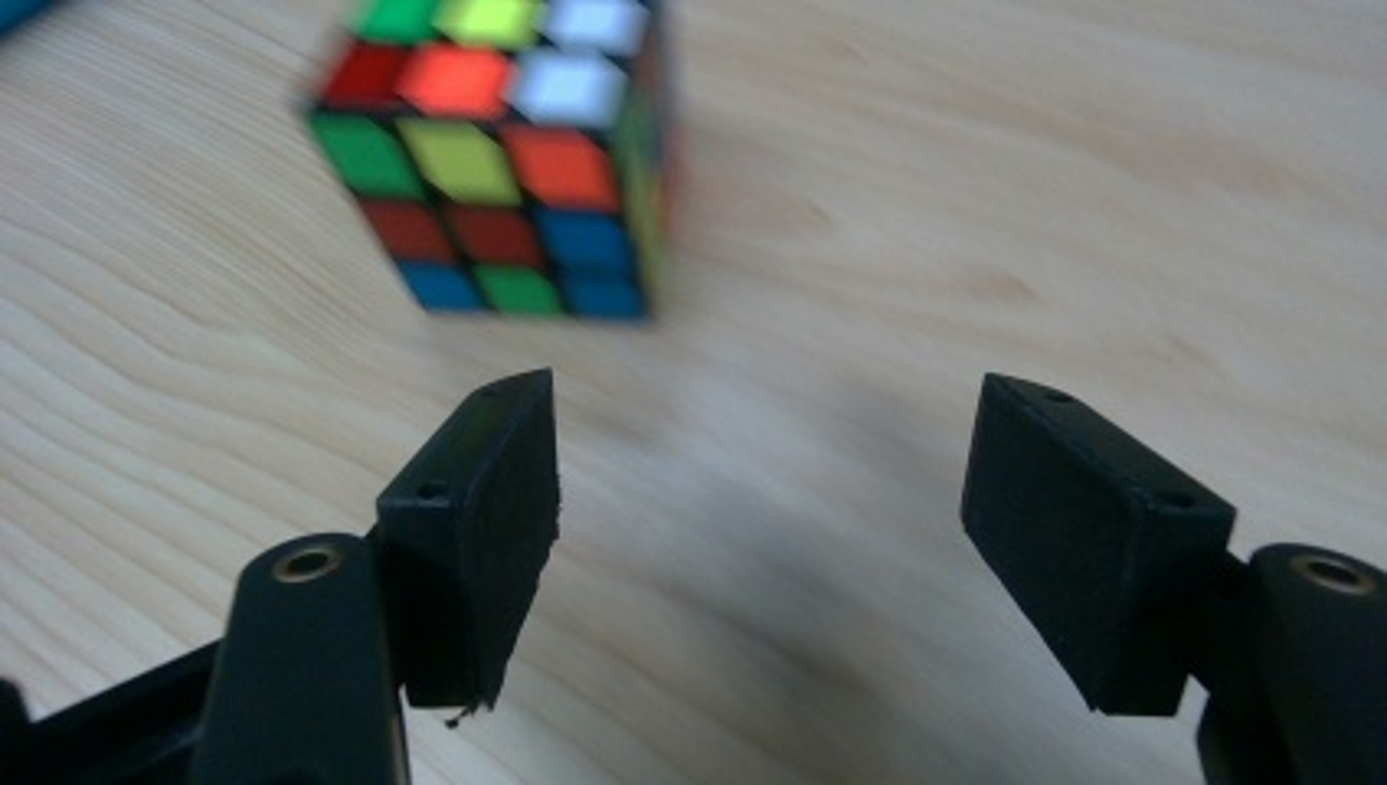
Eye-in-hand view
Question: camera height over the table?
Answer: It's 5.2 in up.

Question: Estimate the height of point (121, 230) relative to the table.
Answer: Its height is 0.0 in.

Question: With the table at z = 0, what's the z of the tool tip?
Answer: The tips are 1.2 in up.

